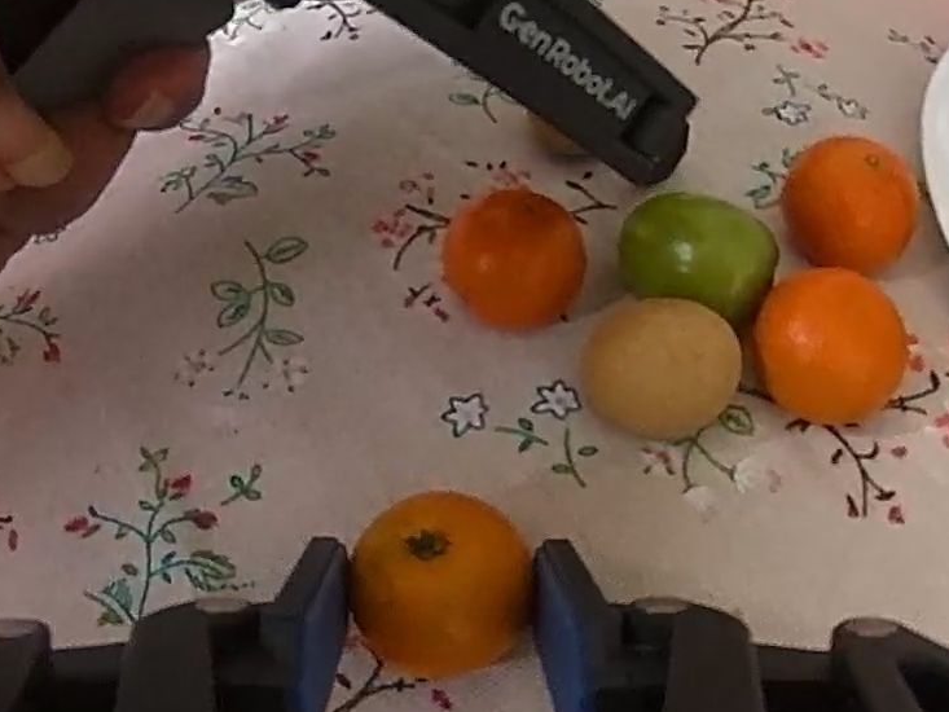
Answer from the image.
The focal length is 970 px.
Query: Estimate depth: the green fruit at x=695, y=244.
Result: 189 millimetres
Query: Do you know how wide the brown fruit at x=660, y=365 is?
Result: 29 millimetres
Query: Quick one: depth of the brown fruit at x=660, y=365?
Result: 175 millimetres
